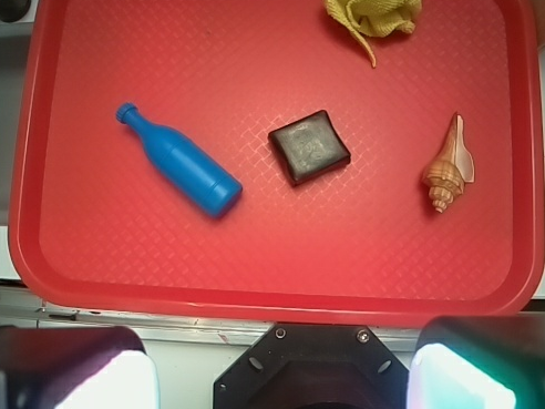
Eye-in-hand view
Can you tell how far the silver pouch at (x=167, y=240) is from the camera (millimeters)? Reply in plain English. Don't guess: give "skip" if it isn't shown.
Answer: skip
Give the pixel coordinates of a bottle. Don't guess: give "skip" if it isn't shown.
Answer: (x=177, y=160)
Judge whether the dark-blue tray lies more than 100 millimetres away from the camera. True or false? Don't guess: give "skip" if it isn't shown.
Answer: skip
